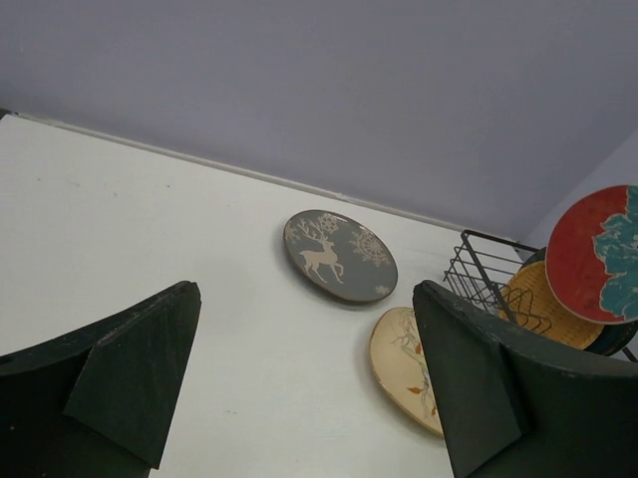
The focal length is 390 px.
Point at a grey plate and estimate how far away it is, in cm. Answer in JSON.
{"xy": [337, 253], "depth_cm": 67.4}
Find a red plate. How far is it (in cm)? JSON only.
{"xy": [592, 249], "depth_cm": 58.8}
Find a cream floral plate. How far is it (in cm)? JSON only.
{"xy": [400, 367], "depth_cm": 54.4}
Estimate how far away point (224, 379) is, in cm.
43.8
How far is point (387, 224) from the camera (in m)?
0.83
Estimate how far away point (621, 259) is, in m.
0.56
